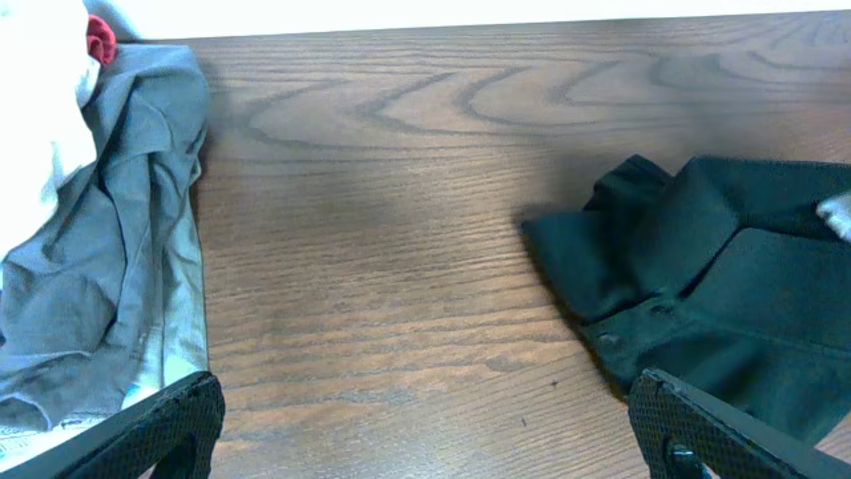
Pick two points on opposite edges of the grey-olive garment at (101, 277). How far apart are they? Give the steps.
Real size ≈ 21.2 cm
Edge pixels: (98, 414), (107, 68)
Size in the image = sqrt((107 - 98)^2 + (414 - 68)^2) = 346 px
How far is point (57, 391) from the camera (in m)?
0.199
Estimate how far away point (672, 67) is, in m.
0.504
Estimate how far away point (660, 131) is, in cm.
46.0
